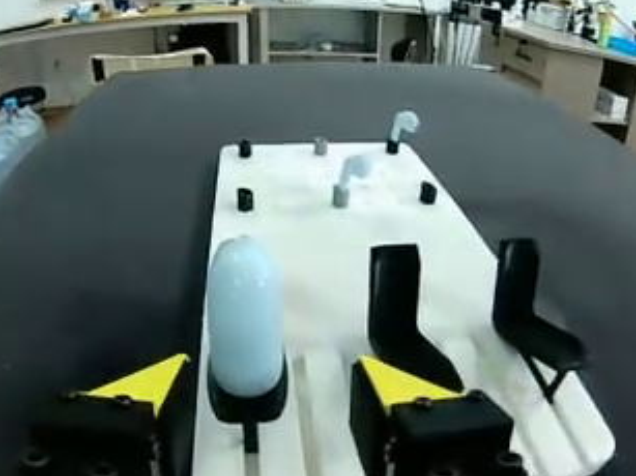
Operator: Does the case measure less than 0.94 cm from side to side?
Robot: no
Operator: Please, the length of the case? Report lengths in cm. Answer in a sentence.
Robot: I'd say 5.1 cm.
Operator: i need the depth for the case
Report lengths in cm. Tell me briefly.
Robot: 12.5 cm.
